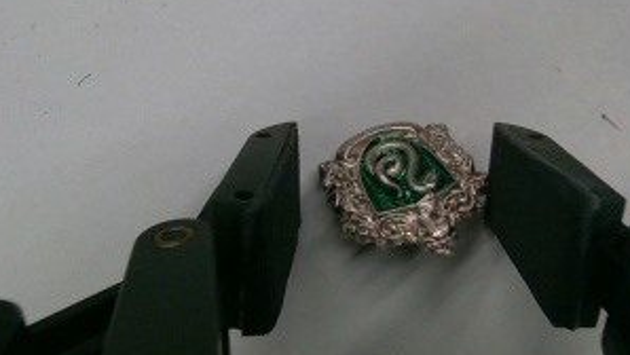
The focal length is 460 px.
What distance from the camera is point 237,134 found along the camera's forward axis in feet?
0.39

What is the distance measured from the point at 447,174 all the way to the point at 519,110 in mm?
38

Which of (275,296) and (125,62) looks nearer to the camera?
(275,296)

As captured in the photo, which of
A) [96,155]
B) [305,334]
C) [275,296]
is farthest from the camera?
[96,155]

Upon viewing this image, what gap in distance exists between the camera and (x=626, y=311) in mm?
62

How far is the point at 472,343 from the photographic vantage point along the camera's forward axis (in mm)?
95

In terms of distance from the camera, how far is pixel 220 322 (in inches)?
2.27

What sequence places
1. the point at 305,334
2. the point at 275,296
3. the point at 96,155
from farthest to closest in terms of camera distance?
the point at 96,155 → the point at 305,334 → the point at 275,296

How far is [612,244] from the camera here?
0.217ft

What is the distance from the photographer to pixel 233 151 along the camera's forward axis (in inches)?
4.56

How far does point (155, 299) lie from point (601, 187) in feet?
0.22

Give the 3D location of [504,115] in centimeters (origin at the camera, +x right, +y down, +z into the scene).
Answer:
(4.9, -1.6, 11.4)

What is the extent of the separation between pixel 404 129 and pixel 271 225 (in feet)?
0.12

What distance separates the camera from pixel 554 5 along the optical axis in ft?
0.41

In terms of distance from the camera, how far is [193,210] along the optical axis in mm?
111

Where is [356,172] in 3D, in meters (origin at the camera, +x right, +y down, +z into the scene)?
(0.009, -0.001, 0.094)

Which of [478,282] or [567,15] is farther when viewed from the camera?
[567,15]

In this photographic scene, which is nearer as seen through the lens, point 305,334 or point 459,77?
point 305,334

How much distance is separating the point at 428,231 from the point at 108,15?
0.356 ft

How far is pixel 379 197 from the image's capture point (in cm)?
9.7

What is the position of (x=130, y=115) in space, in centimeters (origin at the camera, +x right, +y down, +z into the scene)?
(-4.7, -1.6, 12.2)

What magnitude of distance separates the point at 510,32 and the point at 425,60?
27 mm
